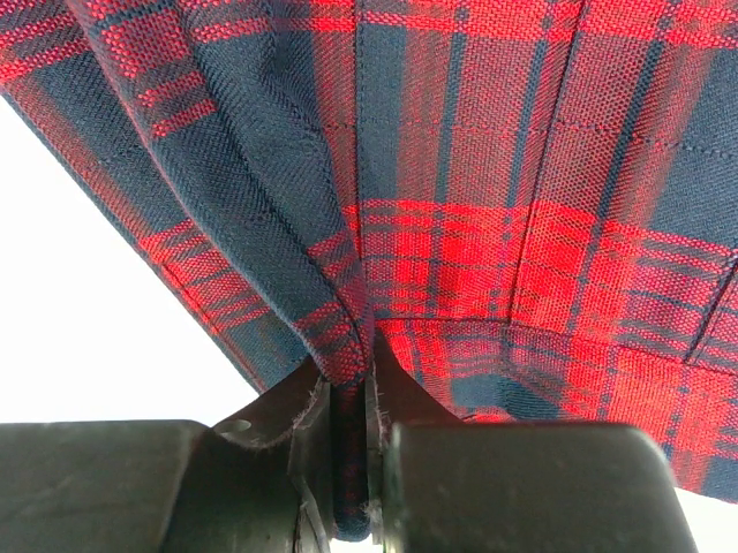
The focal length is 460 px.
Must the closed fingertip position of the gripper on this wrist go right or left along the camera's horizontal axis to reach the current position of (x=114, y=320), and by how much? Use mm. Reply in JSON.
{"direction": "left", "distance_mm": 85}

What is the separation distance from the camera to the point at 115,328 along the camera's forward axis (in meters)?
0.152

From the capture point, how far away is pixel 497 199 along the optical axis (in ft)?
0.378

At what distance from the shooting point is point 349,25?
0.094 m

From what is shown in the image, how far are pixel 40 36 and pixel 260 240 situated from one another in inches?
2.39

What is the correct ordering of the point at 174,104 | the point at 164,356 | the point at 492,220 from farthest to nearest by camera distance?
the point at 164,356 → the point at 492,220 → the point at 174,104

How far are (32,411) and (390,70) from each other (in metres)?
0.177

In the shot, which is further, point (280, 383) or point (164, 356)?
point (164, 356)

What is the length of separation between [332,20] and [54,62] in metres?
0.059

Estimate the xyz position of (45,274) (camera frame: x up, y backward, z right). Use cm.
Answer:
(0.1, -13.8, -10.6)

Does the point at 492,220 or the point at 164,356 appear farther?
the point at 164,356

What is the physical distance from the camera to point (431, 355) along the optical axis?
0.464 feet

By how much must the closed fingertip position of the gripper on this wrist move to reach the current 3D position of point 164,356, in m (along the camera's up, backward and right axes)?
(-0.009, -0.012, -0.072)

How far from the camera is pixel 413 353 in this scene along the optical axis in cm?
14.1

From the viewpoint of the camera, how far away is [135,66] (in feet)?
0.262

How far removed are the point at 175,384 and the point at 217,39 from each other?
12.9cm

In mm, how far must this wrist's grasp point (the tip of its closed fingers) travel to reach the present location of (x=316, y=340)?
49

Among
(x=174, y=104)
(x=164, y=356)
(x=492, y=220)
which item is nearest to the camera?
(x=174, y=104)

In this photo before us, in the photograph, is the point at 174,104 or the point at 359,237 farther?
the point at 359,237

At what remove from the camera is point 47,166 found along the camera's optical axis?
4.90 inches

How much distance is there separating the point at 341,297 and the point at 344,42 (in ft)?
0.183

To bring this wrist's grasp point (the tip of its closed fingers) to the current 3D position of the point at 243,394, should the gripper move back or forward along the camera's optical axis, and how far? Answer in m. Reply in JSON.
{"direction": "forward", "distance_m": 0.029}

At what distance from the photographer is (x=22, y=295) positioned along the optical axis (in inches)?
5.52

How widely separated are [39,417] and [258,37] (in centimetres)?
16.6

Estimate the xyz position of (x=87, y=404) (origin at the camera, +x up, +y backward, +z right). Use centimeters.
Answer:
(-4.8, -16.6, -11.0)

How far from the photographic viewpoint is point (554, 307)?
0.426 feet

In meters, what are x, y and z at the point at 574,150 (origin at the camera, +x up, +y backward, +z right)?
(0.031, -0.106, 0.047)
